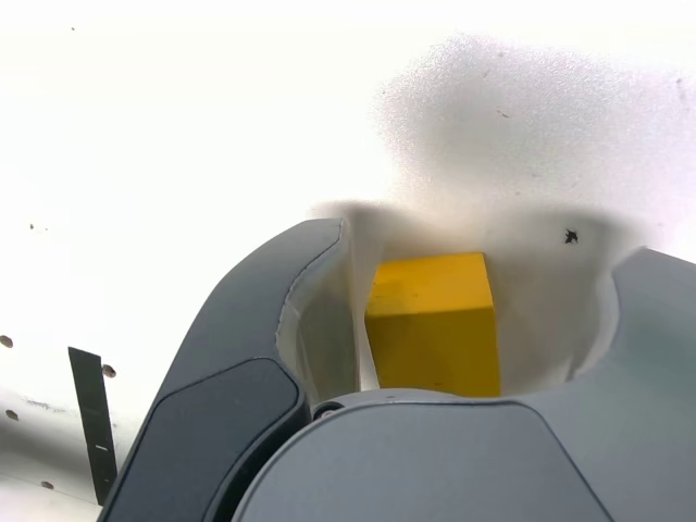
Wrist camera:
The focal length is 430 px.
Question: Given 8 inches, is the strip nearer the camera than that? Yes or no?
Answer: No.

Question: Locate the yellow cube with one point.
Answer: (436, 326)

